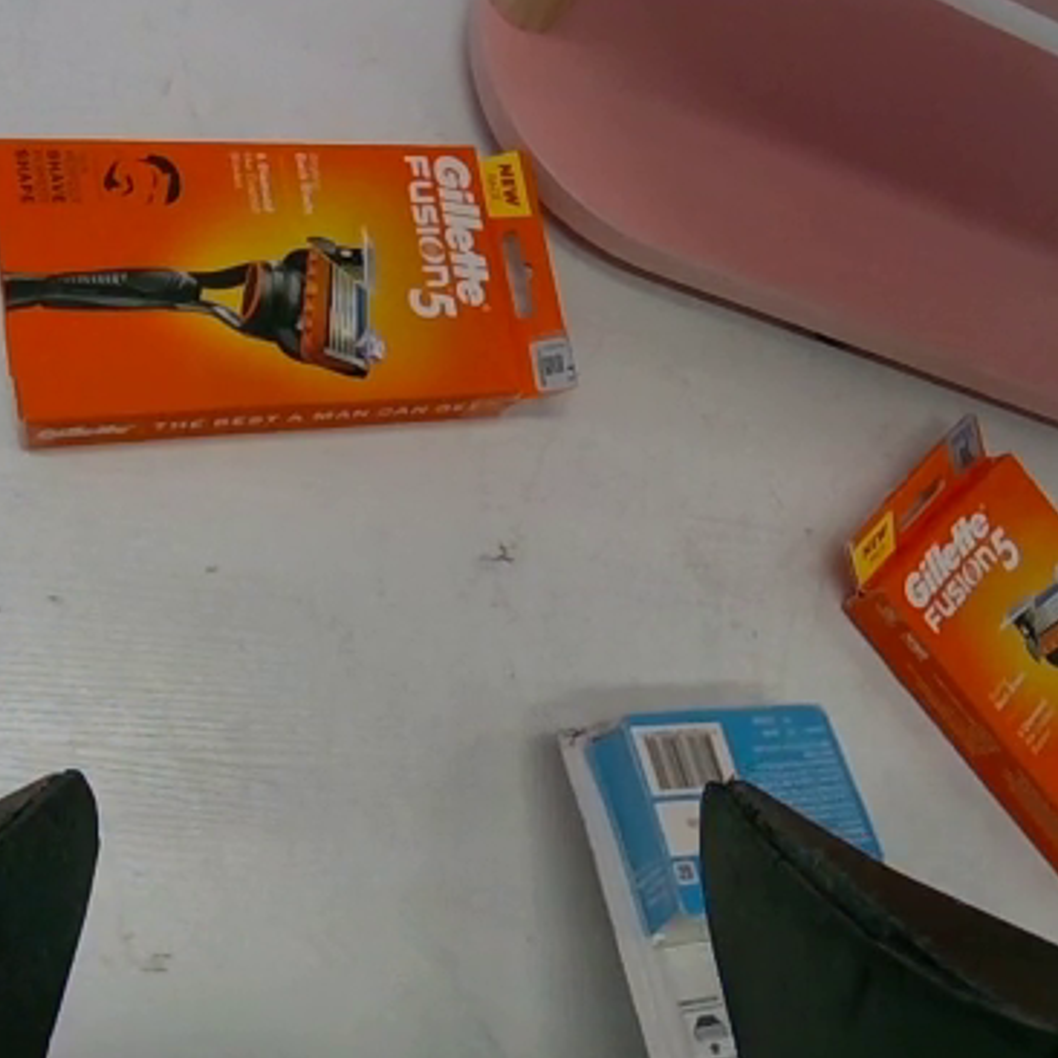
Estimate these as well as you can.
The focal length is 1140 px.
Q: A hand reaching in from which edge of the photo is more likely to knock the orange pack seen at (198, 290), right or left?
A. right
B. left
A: B
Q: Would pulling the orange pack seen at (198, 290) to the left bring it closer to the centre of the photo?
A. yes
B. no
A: B
